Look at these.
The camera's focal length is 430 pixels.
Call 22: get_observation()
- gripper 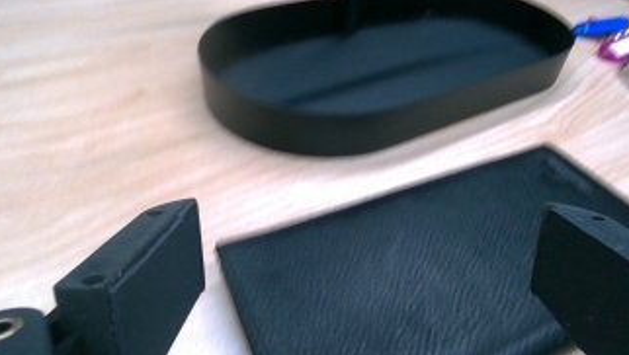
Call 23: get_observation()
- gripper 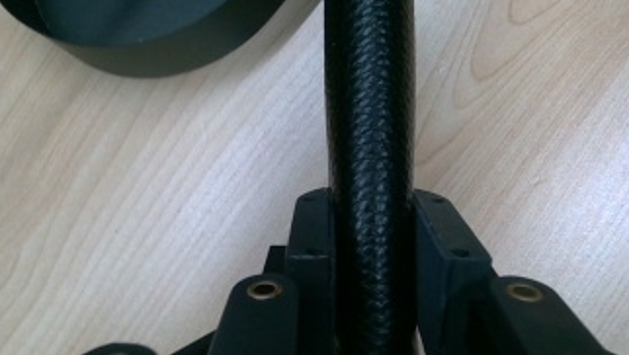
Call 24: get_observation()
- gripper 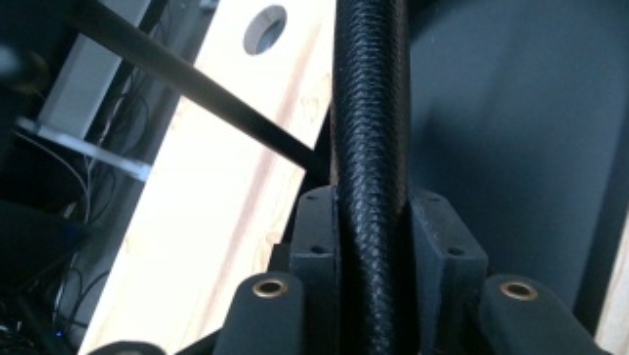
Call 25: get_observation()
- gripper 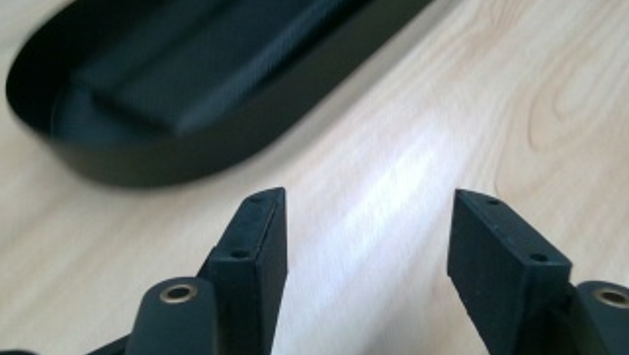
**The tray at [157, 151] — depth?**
Roughly 168 mm

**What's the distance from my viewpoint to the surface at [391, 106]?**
Roughly 196 mm

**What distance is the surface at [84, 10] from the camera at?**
Roughly 248 mm

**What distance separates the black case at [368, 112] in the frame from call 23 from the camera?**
Roughly 97 mm

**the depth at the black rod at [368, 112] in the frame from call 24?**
Roughly 104 mm

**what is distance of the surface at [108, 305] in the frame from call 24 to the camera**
Roughly 374 mm

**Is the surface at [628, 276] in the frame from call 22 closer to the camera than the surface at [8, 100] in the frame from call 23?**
Yes

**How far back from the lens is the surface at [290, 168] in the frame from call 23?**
Roughly 188 mm

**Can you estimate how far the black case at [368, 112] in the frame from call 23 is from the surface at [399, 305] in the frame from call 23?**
Roughly 43 mm

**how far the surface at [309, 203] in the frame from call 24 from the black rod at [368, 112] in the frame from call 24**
Roughly 26 mm

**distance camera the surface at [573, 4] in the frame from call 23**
Roughly 179 mm

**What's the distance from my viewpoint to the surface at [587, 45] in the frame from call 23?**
Roughly 175 mm

